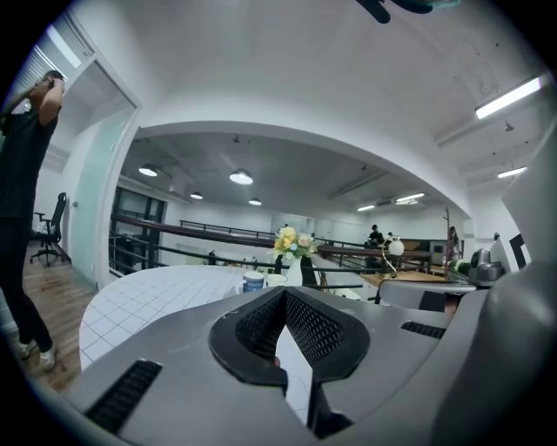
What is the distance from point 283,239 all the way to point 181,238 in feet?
19.59

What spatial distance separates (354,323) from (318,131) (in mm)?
1586

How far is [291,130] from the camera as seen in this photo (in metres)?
1.20

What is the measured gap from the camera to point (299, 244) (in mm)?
657

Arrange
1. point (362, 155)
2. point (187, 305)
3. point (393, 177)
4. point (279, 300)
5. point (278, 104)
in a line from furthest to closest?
point (393, 177) → point (362, 155) → point (278, 104) → point (187, 305) → point (279, 300)

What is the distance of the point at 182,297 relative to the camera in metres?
0.41

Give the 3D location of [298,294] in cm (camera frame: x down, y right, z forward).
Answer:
(5.3, 1.3, 9.0)

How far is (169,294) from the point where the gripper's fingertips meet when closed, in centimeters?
57.9

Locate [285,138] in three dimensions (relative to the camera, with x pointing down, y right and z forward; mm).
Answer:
(-952, 56, 1329)

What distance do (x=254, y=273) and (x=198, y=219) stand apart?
578.1 cm

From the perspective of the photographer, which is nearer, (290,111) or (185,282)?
(185,282)

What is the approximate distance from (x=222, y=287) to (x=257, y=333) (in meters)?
0.64

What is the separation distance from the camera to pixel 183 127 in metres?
1.13

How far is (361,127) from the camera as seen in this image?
4.202 ft

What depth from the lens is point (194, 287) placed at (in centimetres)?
51.3

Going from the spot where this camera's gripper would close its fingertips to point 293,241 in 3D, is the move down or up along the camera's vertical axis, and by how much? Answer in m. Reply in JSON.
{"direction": "down", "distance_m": 0.045}

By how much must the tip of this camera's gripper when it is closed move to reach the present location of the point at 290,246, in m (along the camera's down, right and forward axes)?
(0.064, 0.039, 0.543)

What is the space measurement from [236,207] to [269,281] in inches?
212.16

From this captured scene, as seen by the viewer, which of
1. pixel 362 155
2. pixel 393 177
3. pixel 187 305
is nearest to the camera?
pixel 187 305

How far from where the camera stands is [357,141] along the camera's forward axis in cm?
126.0

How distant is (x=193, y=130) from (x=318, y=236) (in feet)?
17.18

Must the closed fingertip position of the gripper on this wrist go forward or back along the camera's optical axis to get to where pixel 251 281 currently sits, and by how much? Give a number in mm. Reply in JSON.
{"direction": "forward", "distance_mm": 299}

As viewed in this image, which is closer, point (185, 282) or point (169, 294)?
point (169, 294)

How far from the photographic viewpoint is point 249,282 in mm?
408

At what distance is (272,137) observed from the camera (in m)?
1.34

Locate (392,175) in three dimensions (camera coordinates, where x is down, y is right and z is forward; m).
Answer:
(-1.403, 3.296, 3.098)

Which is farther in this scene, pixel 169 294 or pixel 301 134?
pixel 301 134
